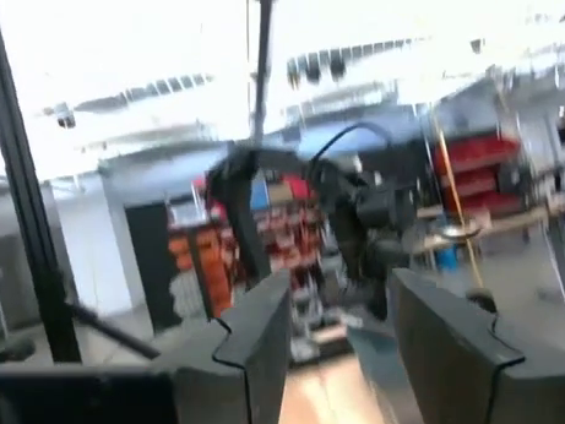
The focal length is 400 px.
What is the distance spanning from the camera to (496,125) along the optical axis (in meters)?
4.835

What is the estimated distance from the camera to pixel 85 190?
474.6 centimetres

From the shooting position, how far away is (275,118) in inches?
191.52

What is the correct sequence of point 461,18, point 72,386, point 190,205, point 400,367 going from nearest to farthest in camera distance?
1. point 72,386
2. point 400,367
3. point 190,205
4. point 461,18

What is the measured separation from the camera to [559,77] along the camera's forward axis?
4.673m

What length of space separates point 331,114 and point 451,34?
62.56 inches

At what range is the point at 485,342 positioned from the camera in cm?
6.3

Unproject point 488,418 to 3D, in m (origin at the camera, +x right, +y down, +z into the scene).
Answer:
(0.032, 0.032, 0.059)

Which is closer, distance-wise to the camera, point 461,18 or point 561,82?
point 461,18

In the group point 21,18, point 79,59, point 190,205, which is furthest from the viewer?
point 79,59

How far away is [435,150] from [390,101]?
2.784 feet

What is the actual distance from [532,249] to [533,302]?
6.133ft

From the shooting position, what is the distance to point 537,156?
4759mm

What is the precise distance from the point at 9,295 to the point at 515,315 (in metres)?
5.118

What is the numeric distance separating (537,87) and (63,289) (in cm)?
560.6

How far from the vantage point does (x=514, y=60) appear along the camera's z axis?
15.754 ft

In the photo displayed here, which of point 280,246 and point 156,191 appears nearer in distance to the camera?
point 280,246

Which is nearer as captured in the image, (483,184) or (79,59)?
(79,59)

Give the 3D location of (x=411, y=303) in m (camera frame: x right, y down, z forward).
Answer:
(0.029, 0.020, 0.087)

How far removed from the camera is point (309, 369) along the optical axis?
734mm

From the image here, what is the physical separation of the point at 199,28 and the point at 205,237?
2008mm

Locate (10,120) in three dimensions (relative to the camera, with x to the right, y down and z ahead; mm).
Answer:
(-472, -159, 709)

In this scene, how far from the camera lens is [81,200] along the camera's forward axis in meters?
4.746
